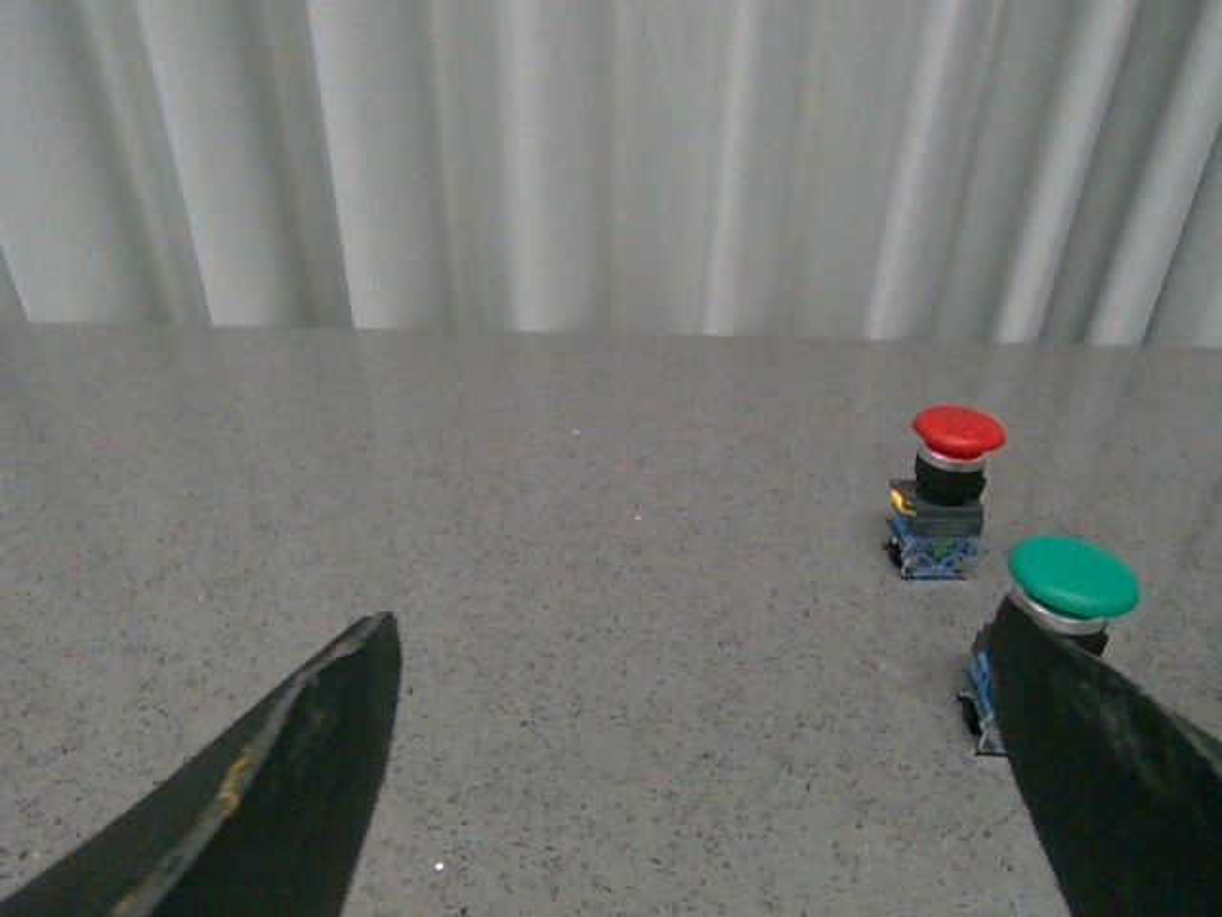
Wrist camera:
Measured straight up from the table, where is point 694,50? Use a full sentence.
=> Point 694,50 is 8.6 in above the table.
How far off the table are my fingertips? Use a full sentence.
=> The tool tip's height over the table is 6.0 in.
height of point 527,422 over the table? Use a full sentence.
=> Point 527,422 is 0.0 in above the table.
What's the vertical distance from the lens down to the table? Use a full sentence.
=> The camera is 8.7 in above the table.
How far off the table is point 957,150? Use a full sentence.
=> Relative to the table, the height of point 957,150 is 6.0 in.
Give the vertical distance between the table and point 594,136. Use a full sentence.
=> Point 594,136 is 6.2 in above the table.
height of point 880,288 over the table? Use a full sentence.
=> Measured up from the table, point 880,288 is at 1.8 in.
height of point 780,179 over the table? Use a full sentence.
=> Relative to the table, the height of point 780,179 is 5.1 in.
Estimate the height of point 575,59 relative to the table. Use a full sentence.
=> Relative to the table, the height of point 575,59 is 8.3 in.
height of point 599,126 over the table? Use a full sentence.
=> Relative to the table, the height of point 599,126 is 6.5 in.
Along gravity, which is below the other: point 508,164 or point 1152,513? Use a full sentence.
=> The one that's lower is point 1152,513.
